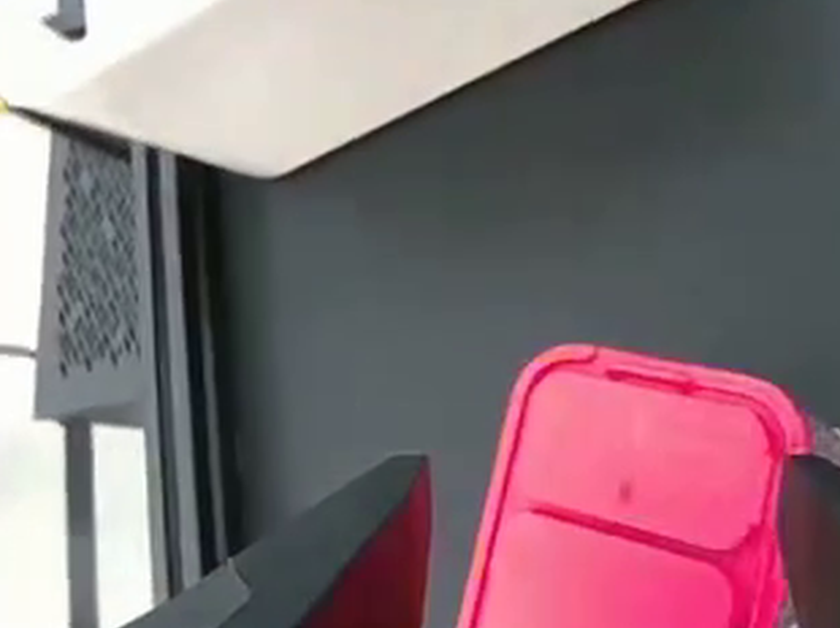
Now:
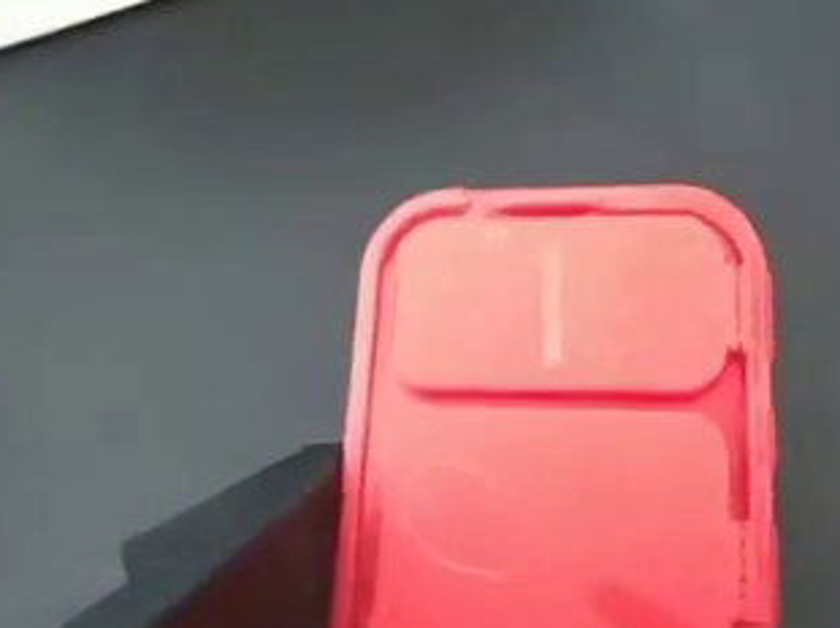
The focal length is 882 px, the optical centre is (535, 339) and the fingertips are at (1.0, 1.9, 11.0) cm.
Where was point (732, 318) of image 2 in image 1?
[759, 499]
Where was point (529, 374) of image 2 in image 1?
[606, 511]
